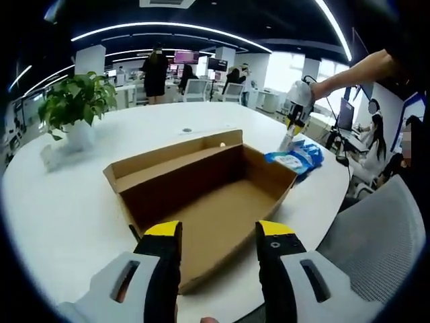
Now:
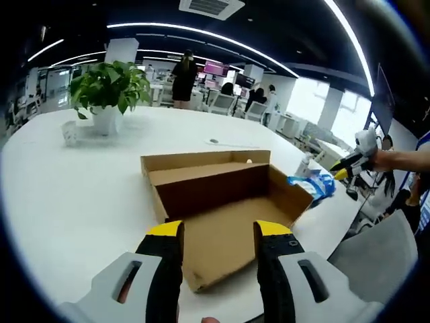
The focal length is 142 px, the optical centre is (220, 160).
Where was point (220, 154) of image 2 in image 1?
[191, 143]
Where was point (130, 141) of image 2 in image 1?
[104, 150]
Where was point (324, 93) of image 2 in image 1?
[301, 65]
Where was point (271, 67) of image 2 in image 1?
[242, 47]
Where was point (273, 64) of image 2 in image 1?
[244, 43]
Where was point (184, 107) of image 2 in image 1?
[158, 102]
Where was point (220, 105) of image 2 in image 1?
[194, 92]
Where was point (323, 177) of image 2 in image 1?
[308, 147]
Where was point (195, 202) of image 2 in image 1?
[169, 199]
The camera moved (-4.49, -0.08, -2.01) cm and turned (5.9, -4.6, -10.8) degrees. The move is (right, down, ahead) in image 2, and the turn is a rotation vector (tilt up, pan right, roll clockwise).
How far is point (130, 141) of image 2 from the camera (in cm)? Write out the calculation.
In image 1: (104, 150)
Lens distortion: too large to triangulate
Estimated depth ≈ 44.6 cm
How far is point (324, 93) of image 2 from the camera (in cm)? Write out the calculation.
In image 1: (301, 65)
Lens distortion: too large to triangulate
Estimated depth ≈ 364.6 cm
